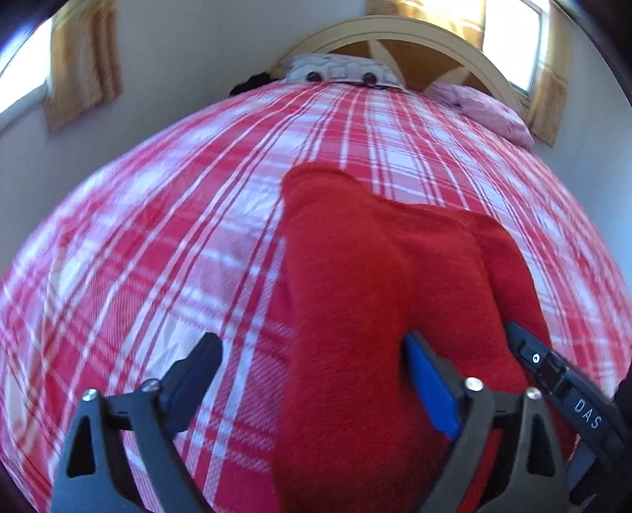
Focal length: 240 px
What is the distance between the camera and the surface at 331,71? A rough figure will do. Don't use digits.

Eight hundred thirty-nine millimetres

How far is the surface at 265,228 beyond the surface at 423,267 as seen from the camera? A rough figure will do. Don't use digits.

Sixty-eight millimetres

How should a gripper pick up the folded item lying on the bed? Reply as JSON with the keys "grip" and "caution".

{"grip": "pinch several layers of the fold together", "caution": "lift slowly so it does not unfold or drag the bed cover along"}

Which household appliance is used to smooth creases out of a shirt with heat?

An iron

For this image, is the camera closer to the surface at 179,215 or not, when compared with the red knit garment near 379,299? (yes/no)

No

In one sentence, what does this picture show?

A gripper's dark jaws are over a bed with a checked cover, where a folded red piece of fabric lies, with pillows and a curved headboard at the far end.

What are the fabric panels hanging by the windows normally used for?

Blocking light and giving privacy

